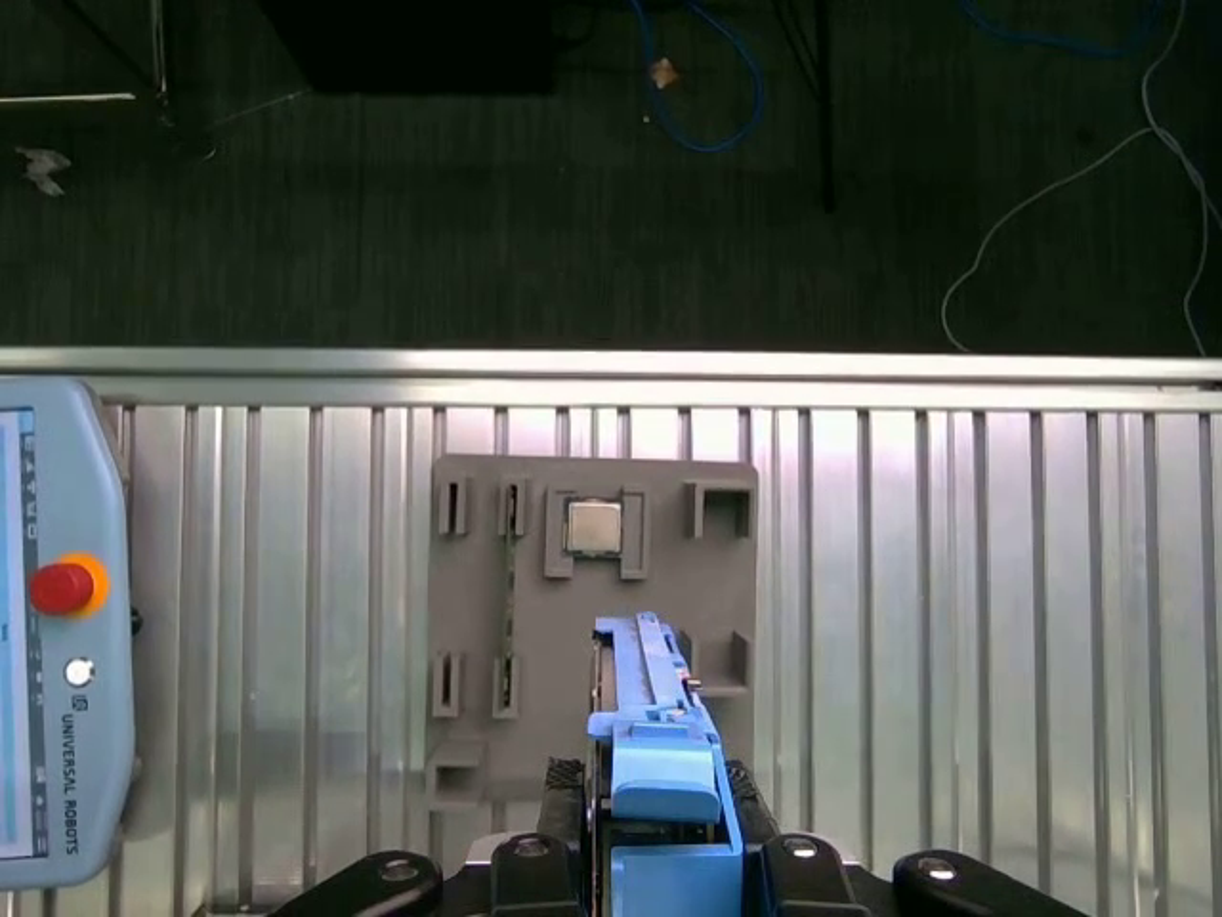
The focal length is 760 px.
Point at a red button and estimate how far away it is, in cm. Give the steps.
Position in the image: (62, 587)
Endpoints: (61, 564), (61, 614)
Apparent size = 614 - 564 = 50 px
Real size ≈ 2.8 cm
Depth = focal length * real size / apparent size = 760 * 2.8 / 50 = 42.6 cm
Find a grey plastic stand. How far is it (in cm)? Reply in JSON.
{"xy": [548, 545], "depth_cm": 46.8}
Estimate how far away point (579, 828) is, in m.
0.121
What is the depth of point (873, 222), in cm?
134.2
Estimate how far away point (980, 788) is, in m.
0.495
